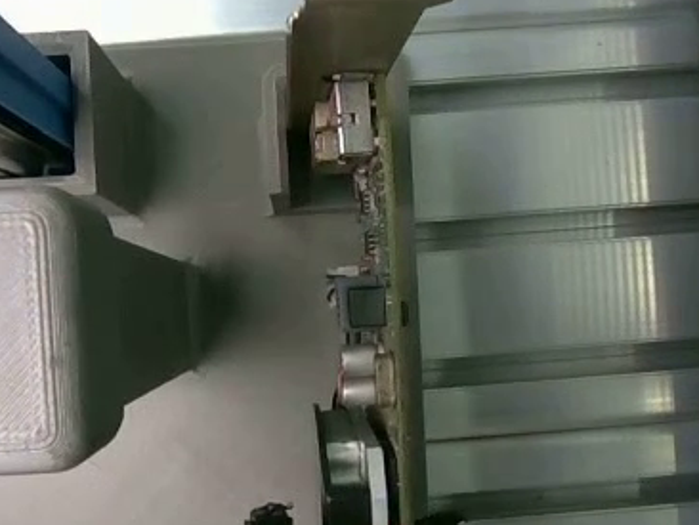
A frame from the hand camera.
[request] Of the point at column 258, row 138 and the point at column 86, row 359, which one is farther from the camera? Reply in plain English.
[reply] Between the point at column 86, row 359 and the point at column 258, row 138, the one lying at greater depth is the point at column 258, row 138.
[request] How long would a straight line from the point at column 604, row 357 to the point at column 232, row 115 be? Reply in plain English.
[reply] distance from the point at column 604, row 357 to the point at column 232, row 115 is roughly 12.8 cm
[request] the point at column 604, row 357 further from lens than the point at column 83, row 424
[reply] yes
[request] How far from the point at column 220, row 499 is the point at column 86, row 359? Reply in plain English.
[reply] As the crow flies, the point at column 86, row 359 to the point at column 220, row 499 is 14.7 cm.
